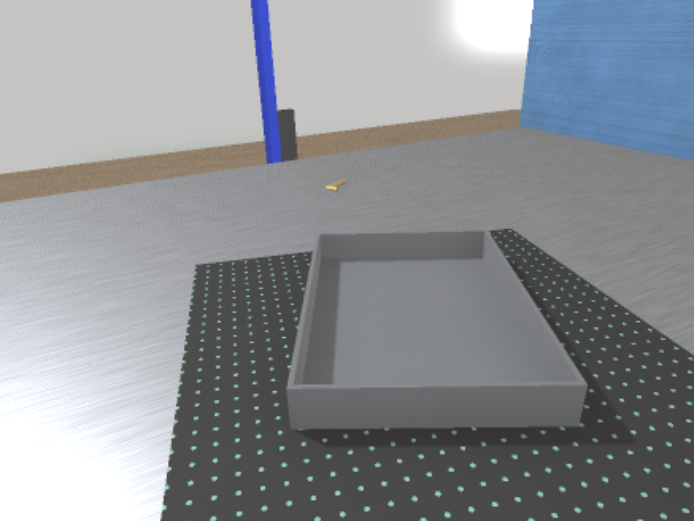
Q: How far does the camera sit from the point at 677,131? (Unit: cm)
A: 73.4 centimetres
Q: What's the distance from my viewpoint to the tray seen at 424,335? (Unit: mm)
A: 332 millimetres
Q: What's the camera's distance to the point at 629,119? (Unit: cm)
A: 79.5 centimetres
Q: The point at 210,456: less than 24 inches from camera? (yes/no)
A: yes
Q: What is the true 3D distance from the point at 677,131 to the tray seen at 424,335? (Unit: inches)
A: 25.2 inches
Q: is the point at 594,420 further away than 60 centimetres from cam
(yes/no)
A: no
